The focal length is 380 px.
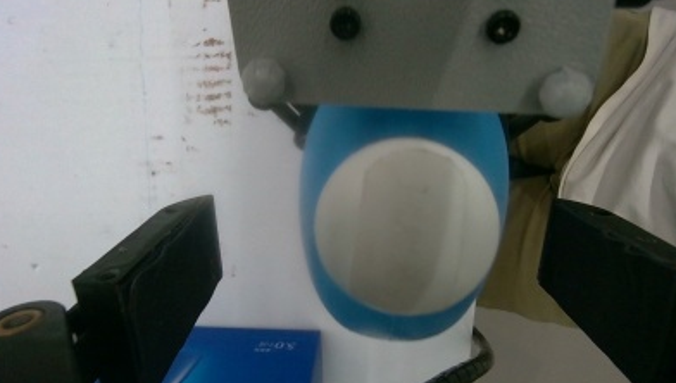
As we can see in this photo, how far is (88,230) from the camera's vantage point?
1.124 feet

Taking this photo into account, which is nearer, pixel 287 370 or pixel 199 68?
pixel 287 370

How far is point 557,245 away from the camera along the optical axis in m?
0.093

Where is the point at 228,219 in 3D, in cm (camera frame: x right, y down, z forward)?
(-9.8, 2.5, 33.5)

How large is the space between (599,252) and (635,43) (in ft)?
1.371

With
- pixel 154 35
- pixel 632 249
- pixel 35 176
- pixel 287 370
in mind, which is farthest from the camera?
pixel 35 176

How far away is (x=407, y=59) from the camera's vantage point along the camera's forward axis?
0.063m

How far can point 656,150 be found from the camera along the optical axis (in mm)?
335

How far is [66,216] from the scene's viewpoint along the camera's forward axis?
1.121 feet

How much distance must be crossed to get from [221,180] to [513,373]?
1.013 meters

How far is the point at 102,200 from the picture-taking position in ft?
1.108

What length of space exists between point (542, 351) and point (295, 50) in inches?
45.83

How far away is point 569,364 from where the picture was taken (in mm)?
999

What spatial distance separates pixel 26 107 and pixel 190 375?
0.888 ft

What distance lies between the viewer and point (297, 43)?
0.077 m

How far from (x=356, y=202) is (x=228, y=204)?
253mm

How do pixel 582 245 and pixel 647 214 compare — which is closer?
pixel 582 245

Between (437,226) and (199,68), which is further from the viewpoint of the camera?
(199,68)

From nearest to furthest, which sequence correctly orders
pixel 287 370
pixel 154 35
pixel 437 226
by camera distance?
pixel 437 226, pixel 287 370, pixel 154 35

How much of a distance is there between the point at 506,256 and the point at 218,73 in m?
0.366

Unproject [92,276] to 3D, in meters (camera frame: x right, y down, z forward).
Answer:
(-0.040, 0.014, 0.061)

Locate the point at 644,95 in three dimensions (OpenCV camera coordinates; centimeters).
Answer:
(30.4, -9.5, 36.5)

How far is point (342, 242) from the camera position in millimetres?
105
